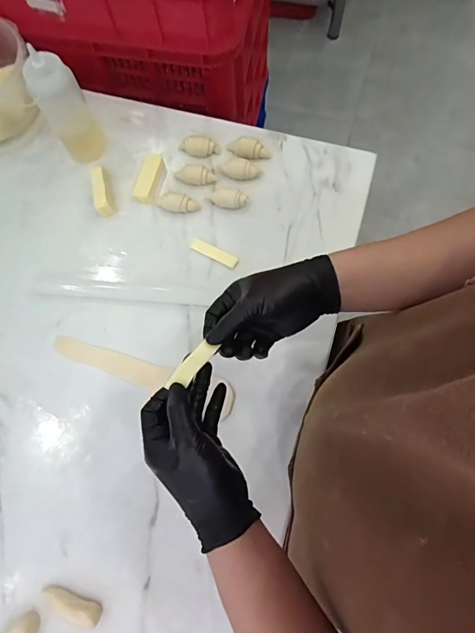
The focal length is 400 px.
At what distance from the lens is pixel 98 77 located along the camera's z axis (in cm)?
77.1

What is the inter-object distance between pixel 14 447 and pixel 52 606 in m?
0.205

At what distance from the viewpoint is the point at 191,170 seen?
65.3 cm

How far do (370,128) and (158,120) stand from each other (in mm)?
1517

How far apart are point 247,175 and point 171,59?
10.05 inches

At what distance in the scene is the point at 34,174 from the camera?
0.676m

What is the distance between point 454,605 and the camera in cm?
18.0

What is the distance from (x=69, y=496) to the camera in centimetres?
53.5

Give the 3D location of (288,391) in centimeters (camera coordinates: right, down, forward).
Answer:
(7.1, 10.5, 56.0)

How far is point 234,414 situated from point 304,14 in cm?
233.7

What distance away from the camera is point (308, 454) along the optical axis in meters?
0.395

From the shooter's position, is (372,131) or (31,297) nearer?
(31,297)

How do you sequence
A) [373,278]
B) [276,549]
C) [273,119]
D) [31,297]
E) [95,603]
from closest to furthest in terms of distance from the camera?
[276,549] → [373,278] → [95,603] → [31,297] → [273,119]

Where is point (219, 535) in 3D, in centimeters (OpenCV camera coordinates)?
(-1.5, 18.1, 33.1)

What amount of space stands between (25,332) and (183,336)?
24.1 cm

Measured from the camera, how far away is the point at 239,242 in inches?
24.84

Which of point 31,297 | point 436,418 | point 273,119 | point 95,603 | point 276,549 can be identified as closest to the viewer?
point 436,418

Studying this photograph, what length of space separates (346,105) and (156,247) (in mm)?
1678

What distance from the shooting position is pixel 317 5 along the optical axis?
6.654ft

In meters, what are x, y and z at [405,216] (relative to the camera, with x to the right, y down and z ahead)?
(0.685, -0.408, 1.626)

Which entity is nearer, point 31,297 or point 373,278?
point 373,278

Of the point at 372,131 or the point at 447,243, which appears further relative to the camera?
the point at 372,131

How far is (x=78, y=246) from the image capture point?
0.638 meters
